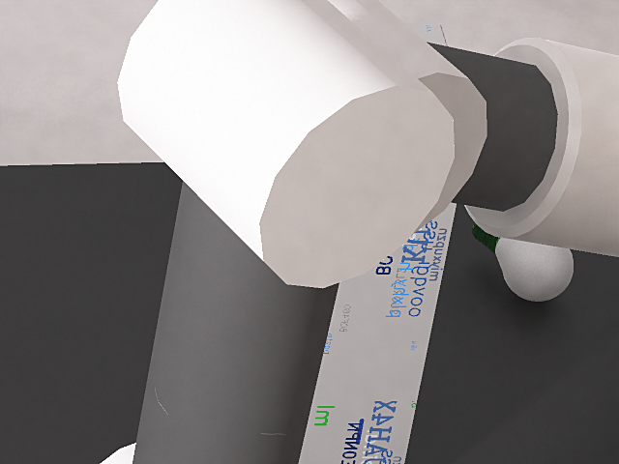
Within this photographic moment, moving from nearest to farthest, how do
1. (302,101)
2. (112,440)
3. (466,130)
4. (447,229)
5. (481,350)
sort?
1. (302,101)
2. (466,130)
3. (447,229)
4. (112,440)
5. (481,350)

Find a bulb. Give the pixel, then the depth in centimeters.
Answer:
(530, 266), 121.5 centimeters

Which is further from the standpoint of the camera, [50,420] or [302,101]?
[50,420]

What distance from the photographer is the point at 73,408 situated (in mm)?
1138

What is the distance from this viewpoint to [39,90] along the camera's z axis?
7.986ft

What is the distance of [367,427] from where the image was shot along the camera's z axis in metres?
1.083

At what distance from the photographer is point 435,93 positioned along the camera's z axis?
818 millimetres

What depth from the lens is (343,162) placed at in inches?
28.09

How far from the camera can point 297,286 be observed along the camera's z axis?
0.752m

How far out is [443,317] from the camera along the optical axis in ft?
3.999

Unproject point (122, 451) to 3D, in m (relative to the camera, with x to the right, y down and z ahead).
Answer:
(-0.060, 0.070, 0.847)

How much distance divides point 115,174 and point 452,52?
0.439 m

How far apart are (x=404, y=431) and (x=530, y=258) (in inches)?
6.27

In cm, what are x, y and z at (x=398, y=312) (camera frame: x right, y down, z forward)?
(3.5, 3.2, 104.6)

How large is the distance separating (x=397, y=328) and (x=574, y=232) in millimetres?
181

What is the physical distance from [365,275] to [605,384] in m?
0.205

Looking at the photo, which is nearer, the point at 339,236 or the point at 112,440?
the point at 339,236

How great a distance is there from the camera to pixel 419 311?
3.437 feet
